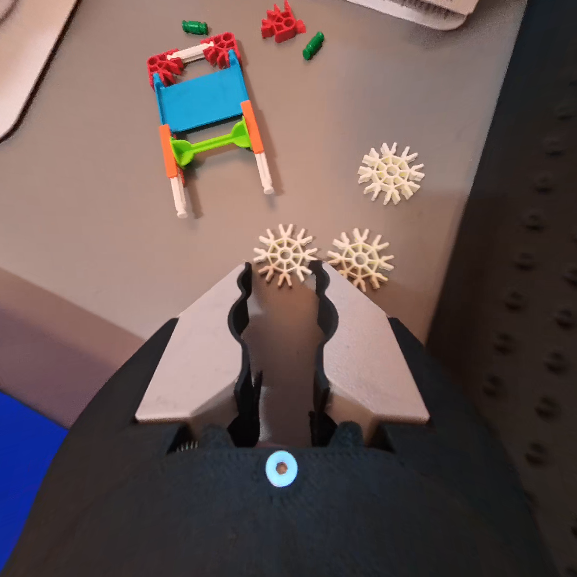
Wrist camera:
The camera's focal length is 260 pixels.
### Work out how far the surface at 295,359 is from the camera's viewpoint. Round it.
15 centimeters.

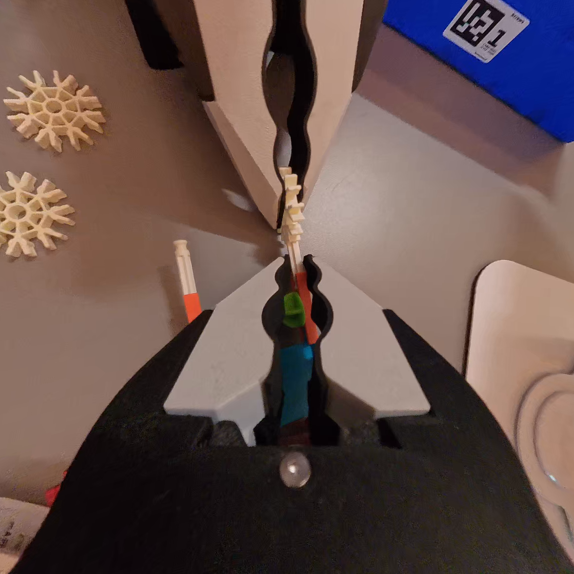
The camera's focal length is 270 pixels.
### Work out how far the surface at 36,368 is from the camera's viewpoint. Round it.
13 centimeters.

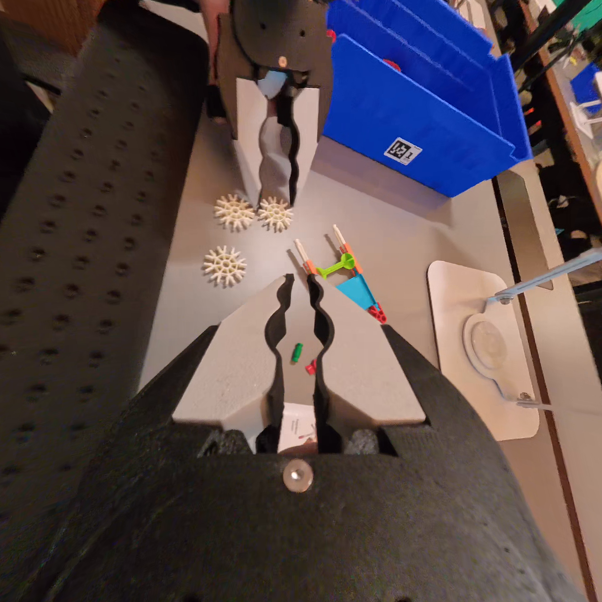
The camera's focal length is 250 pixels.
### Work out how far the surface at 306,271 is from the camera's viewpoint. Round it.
26 centimeters.

